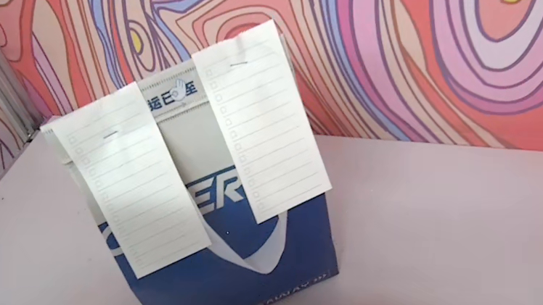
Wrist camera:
(1) Let's figure out how wide the lined receipt at column 245, row 69 is.
[1] 0.07 m
[2] 0.05 m
Solution: [1] 0.07 m
(2) Depth to the lined receipt at column 245, row 69, please.
[1] 0.27 m
[2] 0.87 m
[3] 0.40 m
[4] 0.59 m
Solution: [3] 0.40 m
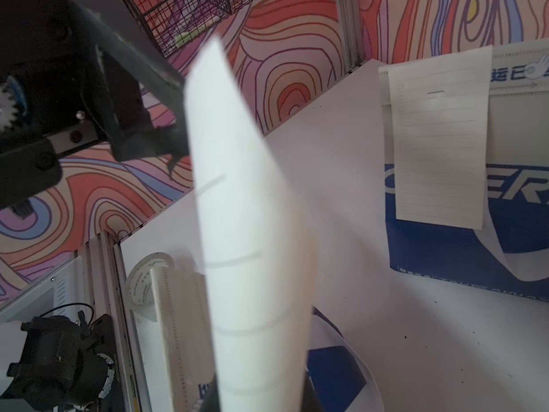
(3) Depth to the white lined receipt at column 441, row 86, please.
[1] 0.25 m
[2] 0.12 m
[3] 0.06 m
Solution: [1] 0.25 m
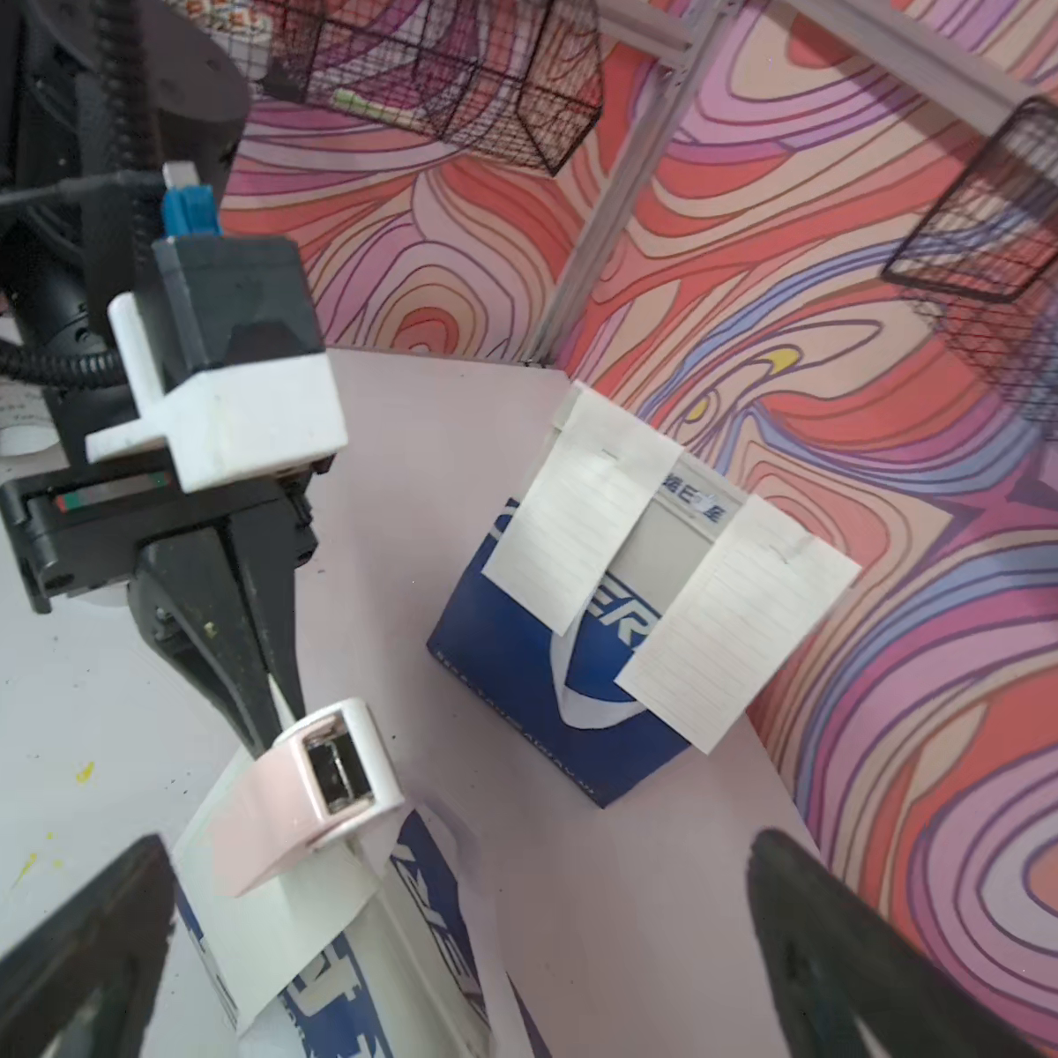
(4) Depth to the lined receipt at column 610, row 460, please.
[1] 1.10 m
[2] 0.65 m
[3] 0.38 m
[4] 0.23 m
Solution: [3] 0.38 m
